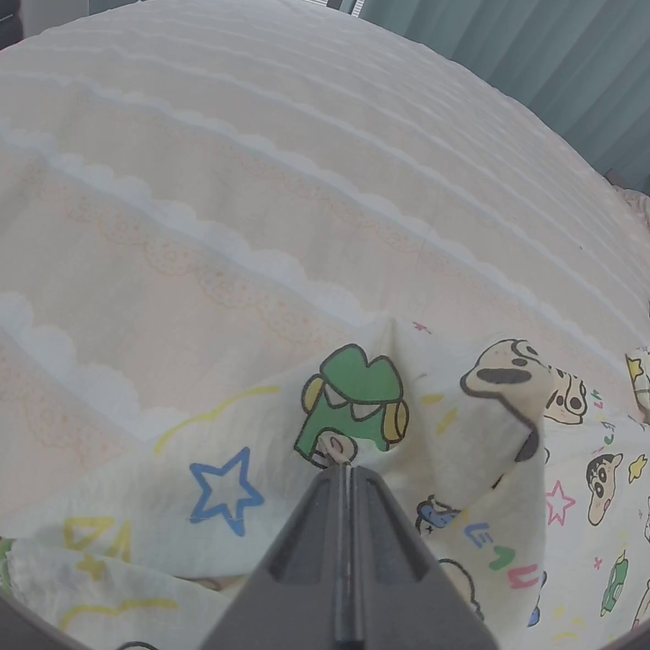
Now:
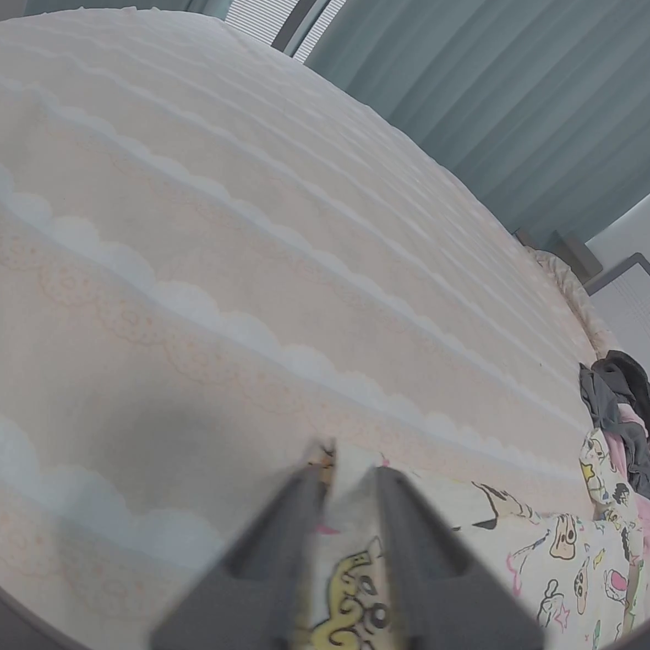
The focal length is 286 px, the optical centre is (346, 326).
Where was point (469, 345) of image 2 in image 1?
[458, 185]
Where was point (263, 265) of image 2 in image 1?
[247, 107]
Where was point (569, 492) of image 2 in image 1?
[598, 370]
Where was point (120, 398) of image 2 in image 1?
[135, 147]
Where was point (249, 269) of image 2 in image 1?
[235, 109]
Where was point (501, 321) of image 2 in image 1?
[526, 196]
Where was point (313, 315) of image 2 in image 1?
[274, 128]
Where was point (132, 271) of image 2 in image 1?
[161, 110]
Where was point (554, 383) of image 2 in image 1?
[603, 275]
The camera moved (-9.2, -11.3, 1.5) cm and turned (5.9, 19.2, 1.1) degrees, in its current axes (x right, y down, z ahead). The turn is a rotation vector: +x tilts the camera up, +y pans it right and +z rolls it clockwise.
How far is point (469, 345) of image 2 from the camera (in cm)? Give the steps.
Match in image 1: (458, 185)
Lens distortion: too large to triangulate
Estimated depth ≈ 23.4 cm
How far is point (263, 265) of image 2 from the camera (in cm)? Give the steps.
Match in image 1: (247, 107)
Lens distortion: too large to triangulate
Estimated depth ≈ 14.1 cm
